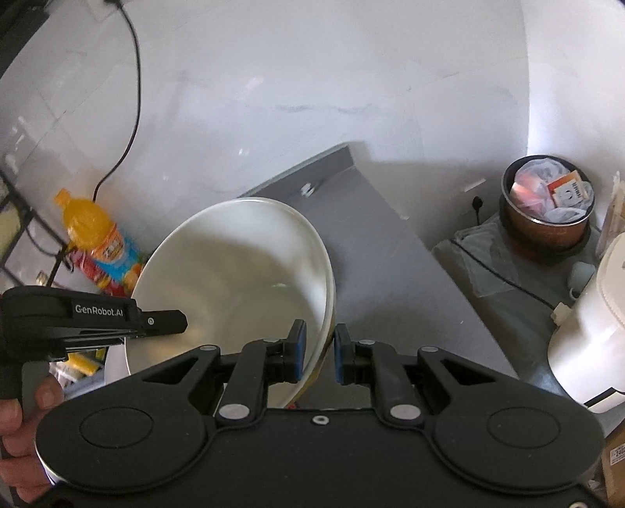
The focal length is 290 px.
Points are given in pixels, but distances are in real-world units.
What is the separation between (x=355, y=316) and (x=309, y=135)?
0.343 m

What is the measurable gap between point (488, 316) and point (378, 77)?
0.525 m

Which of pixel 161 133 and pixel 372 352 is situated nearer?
pixel 372 352

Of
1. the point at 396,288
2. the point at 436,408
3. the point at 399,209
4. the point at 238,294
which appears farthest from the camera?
the point at 399,209

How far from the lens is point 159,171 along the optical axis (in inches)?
17.50

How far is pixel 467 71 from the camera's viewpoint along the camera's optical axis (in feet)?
1.575

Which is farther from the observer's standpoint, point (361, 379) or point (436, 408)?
point (361, 379)

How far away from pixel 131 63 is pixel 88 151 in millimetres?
175

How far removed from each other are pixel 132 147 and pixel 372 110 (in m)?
0.452

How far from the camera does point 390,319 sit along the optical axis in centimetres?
33.1

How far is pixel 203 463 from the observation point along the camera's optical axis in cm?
3.8

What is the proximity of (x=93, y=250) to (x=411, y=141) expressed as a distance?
67.7cm

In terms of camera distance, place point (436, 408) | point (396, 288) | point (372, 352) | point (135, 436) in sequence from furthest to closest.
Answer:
point (396, 288)
point (372, 352)
point (436, 408)
point (135, 436)

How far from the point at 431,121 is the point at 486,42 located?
25.8cm

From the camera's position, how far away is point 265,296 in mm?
206

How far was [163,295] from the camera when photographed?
0.601 ft

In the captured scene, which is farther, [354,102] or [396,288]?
[354,102]

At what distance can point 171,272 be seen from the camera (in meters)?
0.188

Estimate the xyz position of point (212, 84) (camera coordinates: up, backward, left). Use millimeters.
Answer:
(283, -381, 182)

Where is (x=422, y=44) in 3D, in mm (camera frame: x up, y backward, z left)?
(417, -421, -193)

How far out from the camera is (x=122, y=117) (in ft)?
1.157

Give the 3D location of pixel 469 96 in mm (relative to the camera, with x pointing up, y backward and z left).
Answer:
(376, -526, -338)

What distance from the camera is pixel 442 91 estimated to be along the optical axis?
50.4cm
